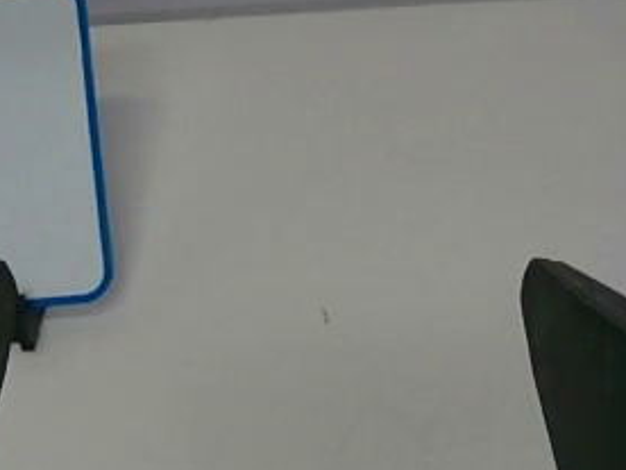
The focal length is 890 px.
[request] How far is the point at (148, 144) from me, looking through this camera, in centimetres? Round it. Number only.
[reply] 68
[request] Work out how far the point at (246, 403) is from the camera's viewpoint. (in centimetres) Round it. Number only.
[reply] 55
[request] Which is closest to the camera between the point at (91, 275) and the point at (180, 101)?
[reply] point at (91, 275)
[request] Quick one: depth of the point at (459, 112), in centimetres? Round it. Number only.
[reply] 67
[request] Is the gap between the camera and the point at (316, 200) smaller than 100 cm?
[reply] yes
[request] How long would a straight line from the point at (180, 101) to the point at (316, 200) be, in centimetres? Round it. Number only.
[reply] 16
